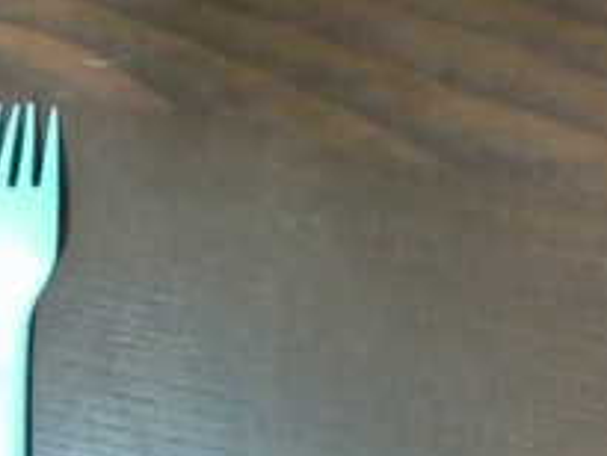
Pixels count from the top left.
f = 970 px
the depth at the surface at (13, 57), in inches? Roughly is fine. Around 10in.
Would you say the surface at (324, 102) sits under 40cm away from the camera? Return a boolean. True
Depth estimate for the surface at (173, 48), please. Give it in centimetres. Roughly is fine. Around 26cm.
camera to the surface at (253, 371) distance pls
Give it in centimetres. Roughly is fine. Around 27cm.
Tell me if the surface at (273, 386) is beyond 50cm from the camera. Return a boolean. False
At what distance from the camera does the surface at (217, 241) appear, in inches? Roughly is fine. Around 10in.
